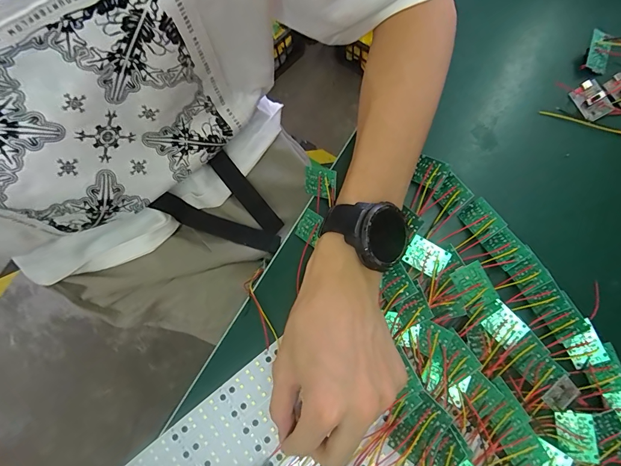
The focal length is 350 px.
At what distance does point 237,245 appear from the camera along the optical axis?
1.459 ft

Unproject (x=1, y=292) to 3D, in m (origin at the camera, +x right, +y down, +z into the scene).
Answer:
(-0.900, 0.177, 1.153)

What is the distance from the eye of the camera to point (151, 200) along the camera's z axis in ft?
1.244

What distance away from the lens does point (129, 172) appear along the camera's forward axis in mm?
352

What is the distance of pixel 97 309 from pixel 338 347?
1.384 feet

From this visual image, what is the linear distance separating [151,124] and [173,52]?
0.256 ft

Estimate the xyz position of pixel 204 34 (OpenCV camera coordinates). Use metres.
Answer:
(-0.083, -0.159, 0.294)

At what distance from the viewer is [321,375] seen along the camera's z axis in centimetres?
21.5

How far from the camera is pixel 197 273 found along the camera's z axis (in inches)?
16.98

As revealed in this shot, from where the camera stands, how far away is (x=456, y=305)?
0.898 feet

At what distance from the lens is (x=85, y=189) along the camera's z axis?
1.083 ft

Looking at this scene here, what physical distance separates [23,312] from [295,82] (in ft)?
3.436

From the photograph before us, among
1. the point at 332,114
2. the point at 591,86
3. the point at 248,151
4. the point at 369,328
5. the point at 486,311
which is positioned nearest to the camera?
the point at 369,328

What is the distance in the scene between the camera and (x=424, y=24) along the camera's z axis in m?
0.265

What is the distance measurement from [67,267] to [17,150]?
7.58 inches

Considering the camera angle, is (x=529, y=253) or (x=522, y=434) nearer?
(x=522, y=434)

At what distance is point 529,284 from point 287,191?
300 mm

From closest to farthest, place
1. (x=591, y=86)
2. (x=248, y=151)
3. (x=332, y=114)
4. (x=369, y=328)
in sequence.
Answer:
(x=369, y=328) → (x=591, y=86) → (x=248, y=151) → (x=332, y=114)

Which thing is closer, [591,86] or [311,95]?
[591,86]

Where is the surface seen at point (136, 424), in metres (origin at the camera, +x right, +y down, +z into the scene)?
(-0.449, 0.501, 0.985)

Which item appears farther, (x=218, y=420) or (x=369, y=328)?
(x=218, y=420)

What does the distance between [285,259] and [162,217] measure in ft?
0.582

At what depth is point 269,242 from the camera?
0.453 metres
